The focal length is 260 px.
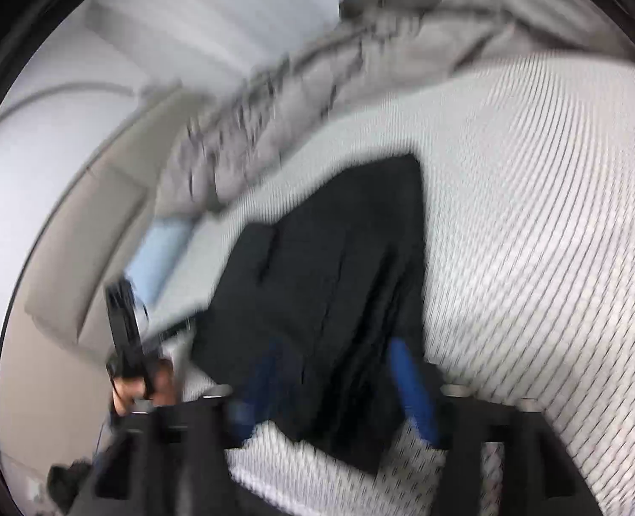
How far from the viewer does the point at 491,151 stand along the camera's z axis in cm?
20.0

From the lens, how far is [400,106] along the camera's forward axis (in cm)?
39.6

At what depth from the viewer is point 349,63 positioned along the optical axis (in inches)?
20.08

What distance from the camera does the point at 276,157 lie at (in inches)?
26.49

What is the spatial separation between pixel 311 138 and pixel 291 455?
2.127 feet

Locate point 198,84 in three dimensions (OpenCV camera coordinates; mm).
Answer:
(-944, -1357, 1556)

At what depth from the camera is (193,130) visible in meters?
0.896

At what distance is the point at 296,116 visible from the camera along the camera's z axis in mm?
625

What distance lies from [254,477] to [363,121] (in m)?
0.566

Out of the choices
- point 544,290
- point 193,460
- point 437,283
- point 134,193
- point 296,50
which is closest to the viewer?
point 193,460

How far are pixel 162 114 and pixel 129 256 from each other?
0.989 meters

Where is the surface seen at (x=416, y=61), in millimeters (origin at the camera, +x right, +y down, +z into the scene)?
(186, -387, 376)

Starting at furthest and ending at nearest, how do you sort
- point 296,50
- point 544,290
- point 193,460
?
point 296,50 → point 544,290 → point 193,460

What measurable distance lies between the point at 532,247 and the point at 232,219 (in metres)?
0.631

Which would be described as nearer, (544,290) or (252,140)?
(544,290)

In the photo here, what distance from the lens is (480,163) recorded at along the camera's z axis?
0.204m

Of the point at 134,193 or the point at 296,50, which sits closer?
the point at 296,50

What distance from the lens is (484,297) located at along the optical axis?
0.142m

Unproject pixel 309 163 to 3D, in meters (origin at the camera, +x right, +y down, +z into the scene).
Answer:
(-0.018, -0.191, 0.506)

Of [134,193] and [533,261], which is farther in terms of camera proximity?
[134,193]

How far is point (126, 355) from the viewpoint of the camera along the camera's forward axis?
9.80 inches

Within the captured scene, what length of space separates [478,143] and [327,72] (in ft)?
1.648

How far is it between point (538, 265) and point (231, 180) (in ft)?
2.497
